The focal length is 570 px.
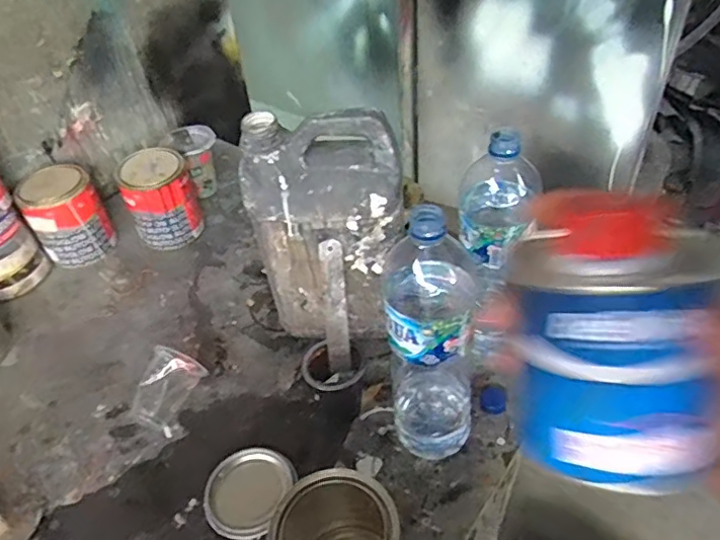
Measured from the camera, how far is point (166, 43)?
109.6 cm

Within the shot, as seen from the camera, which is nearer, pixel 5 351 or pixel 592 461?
pixel 592 461

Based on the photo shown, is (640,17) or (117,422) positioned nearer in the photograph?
(117,422)

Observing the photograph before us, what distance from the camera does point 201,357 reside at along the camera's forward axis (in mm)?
792

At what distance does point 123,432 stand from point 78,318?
0.759 feet

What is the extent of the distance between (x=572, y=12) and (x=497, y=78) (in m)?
0.275

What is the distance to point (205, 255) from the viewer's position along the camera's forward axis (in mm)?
940

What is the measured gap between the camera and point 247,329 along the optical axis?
0.825 m

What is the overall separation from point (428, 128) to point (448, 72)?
22.1cm

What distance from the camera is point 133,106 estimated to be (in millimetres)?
1084

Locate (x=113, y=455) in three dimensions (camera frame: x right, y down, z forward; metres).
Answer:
(-0.300, 0.226, 0.694)

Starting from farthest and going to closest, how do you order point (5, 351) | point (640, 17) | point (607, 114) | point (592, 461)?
point (607, 114) > point (640, 17) > point (5, 351) > point (592, 461)

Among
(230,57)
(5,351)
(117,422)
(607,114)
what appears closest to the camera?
(117,422)

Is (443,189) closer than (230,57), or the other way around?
(230,57)

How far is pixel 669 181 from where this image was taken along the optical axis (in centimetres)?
242.5

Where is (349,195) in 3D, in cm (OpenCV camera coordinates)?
(-1.1, -8.1, 61.4)

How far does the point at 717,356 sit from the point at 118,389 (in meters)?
0.744

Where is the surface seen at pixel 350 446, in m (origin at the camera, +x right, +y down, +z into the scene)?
(-0.011, 0.212, 0.685)

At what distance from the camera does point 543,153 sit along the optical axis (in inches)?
65.95

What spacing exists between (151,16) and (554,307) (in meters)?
1.085

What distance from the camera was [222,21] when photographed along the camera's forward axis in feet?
3.854

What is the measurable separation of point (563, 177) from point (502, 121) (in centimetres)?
25.1

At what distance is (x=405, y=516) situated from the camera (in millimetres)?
608
